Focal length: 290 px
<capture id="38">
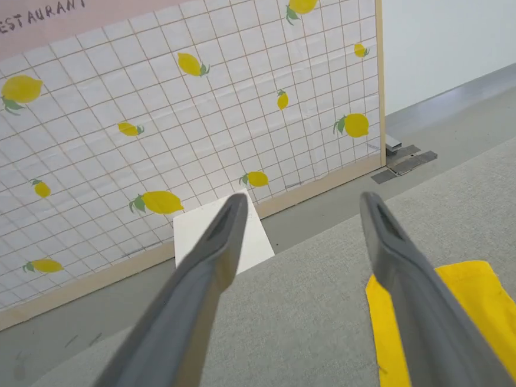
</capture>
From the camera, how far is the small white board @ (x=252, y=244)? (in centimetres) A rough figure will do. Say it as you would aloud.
Sixty-seven centimetres.
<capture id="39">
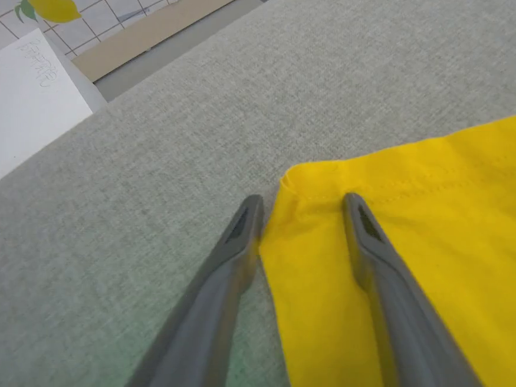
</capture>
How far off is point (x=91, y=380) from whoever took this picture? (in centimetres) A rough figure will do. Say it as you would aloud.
Eight centimetres.
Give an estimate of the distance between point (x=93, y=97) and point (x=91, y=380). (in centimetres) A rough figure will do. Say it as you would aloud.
Fifty-two centimetres.
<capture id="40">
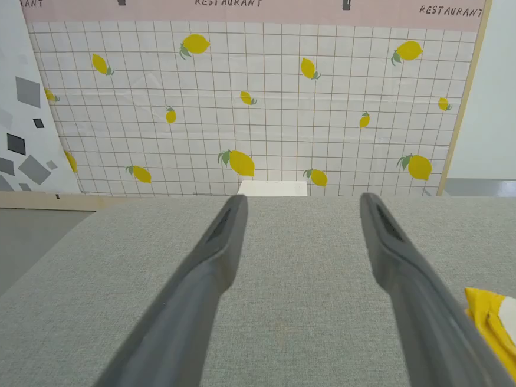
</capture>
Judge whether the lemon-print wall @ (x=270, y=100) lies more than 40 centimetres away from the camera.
Yep.
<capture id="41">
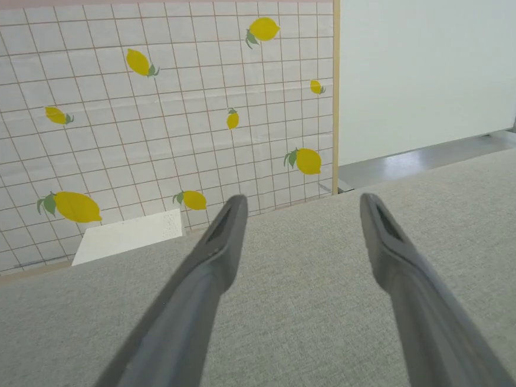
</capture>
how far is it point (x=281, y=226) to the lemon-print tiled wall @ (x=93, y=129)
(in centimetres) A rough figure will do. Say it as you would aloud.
Fifty-six centimetres.
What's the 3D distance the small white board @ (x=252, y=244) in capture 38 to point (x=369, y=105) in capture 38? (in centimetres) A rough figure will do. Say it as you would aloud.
Fifty-two centimetres.
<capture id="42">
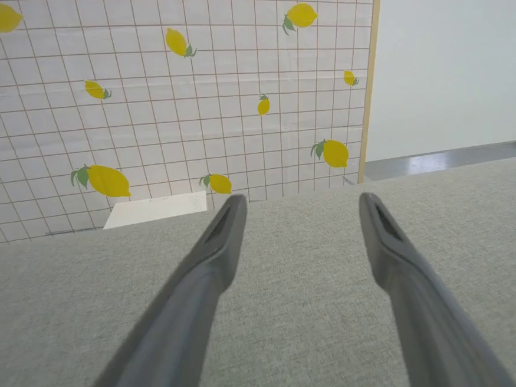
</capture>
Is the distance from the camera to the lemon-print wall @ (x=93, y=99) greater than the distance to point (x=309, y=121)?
Nope.
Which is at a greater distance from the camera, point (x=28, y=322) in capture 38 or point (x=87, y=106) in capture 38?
Point (x=28, y=322) in capture 38.
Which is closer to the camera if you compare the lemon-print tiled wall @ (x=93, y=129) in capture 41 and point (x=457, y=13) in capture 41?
The lemon-print tiled wall @ (x=93, y=129) in capture 41.
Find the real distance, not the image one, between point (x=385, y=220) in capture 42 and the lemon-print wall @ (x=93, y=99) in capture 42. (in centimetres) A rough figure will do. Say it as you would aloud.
Seventy-one centimetres.
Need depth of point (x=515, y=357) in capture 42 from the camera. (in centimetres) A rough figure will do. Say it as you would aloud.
Eleven centimetres.
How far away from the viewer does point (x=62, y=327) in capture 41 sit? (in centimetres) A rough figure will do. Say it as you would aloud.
Twenty centimetres.
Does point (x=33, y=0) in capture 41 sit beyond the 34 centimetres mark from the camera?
Yep.
